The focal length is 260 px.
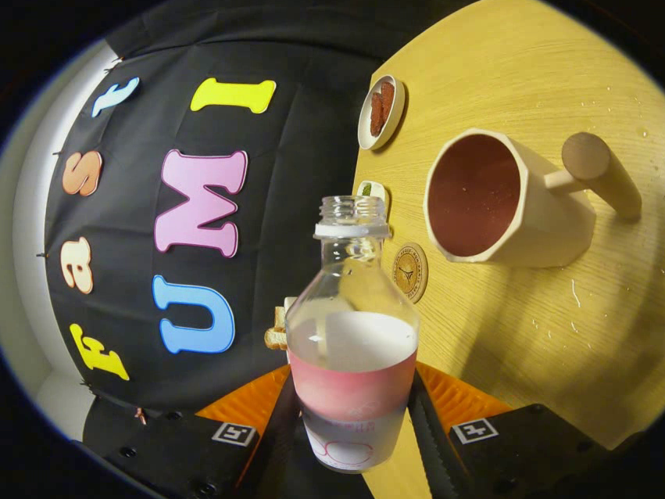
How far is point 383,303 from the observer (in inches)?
3.96

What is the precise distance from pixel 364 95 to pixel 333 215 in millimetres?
884

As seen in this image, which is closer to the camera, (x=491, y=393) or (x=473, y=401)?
(x=473, y=401)

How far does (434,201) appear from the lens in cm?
16.7

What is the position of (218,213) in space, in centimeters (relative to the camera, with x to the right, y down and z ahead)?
(-34.9, -12.6, 72.2)

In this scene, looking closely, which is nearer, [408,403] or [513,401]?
[408,403]

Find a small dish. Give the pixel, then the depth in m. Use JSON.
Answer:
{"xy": [381, 112], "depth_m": 0.515}

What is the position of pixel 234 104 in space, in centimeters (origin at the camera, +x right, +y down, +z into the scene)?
(-33.8, -54.8, 67.1)

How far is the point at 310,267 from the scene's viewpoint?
2.620ft

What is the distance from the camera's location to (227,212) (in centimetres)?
72.7

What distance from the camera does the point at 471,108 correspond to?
243mm

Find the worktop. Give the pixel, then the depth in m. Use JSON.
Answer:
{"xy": [553, 337], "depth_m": 0.126}

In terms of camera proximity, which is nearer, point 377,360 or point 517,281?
point 377,360

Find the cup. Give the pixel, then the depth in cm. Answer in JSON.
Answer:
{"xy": [502, 200], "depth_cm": 17.6}

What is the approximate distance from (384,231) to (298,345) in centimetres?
6.5

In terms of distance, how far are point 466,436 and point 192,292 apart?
0.856 meters

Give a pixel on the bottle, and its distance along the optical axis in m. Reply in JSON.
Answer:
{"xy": [352, 337], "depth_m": 0.093}

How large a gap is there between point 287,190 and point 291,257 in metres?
0.236

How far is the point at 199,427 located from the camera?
0.203ft

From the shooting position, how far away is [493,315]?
0.196 m

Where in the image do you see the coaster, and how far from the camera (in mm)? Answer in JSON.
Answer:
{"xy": [410, 271], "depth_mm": 363}

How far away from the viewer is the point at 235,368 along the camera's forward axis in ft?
2.624
